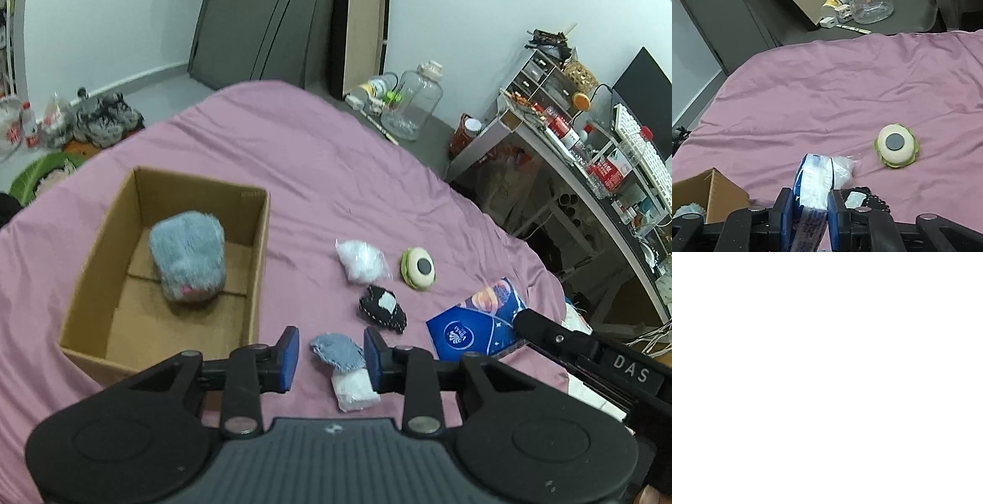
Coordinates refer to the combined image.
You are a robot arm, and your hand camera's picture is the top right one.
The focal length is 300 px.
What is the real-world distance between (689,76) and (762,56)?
1073mm

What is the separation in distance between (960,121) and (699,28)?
5.469 feet

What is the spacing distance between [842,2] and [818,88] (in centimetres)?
43.5

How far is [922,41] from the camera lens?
559mm

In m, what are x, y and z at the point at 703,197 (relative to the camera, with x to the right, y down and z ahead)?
(-0.185, 0.108, 0.419)

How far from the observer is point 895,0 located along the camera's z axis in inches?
33.10

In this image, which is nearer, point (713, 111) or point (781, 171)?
point (781, 171)

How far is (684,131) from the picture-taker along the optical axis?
1.378 metres

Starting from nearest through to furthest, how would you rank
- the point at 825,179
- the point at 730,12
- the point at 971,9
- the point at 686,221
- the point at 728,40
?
the point at 686,221 → the point at 825,179 → the point at 971,9 → the point at 730,12 → the point at 728,40

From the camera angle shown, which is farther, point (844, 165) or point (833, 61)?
point (833, 61)

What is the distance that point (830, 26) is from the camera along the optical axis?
0.860 meters

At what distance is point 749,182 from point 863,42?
38.2 cm

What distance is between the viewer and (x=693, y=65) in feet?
5.457

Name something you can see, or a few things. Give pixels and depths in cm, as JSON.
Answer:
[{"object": "blue tissue pack", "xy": [809, 200], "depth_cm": 12.2}]

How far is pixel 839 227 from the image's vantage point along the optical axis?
9.6 centimetres

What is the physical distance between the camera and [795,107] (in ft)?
1.894

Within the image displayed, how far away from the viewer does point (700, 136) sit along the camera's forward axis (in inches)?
25.00

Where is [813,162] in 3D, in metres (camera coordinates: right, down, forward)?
(-0.006, 0.017, 0.143)
